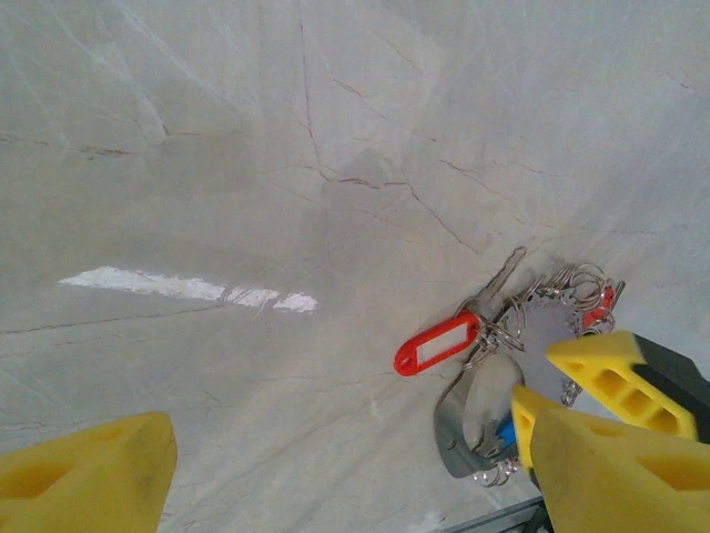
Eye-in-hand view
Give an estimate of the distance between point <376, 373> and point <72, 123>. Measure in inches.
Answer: 5.9 inches.
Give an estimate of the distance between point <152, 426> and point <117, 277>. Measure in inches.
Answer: 2.0 inches.
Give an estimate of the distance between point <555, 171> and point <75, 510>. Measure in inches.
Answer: 8.1 inches.
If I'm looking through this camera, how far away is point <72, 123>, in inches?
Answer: 3.9 inches.
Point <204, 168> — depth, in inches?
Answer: 4.6 inches.
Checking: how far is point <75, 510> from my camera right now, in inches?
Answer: 2.4 inches.
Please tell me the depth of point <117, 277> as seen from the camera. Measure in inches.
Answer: 4.7 inches.
